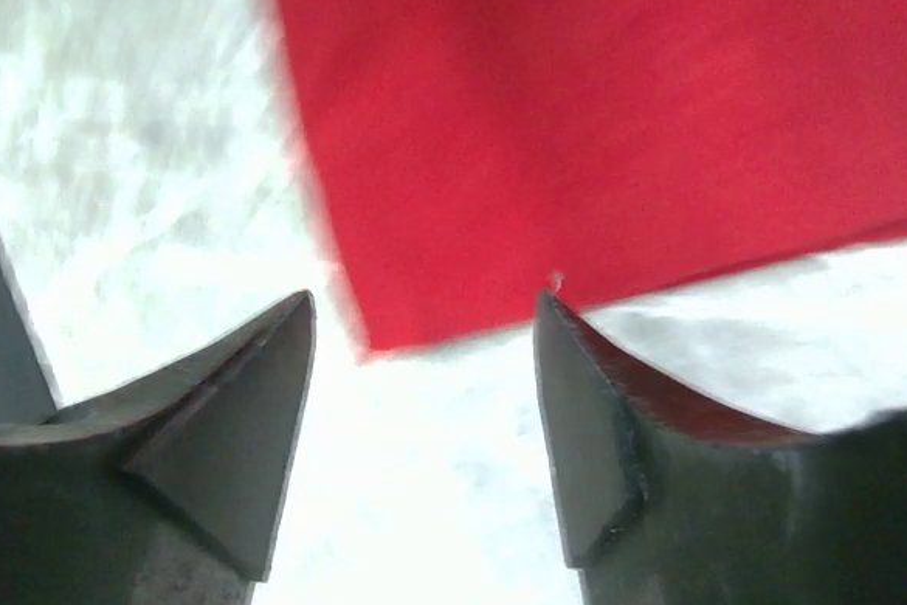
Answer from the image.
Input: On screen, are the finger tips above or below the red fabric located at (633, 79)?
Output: Below.
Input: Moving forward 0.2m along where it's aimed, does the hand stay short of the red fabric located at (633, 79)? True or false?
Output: False.
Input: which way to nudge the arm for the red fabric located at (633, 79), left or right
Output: Right.
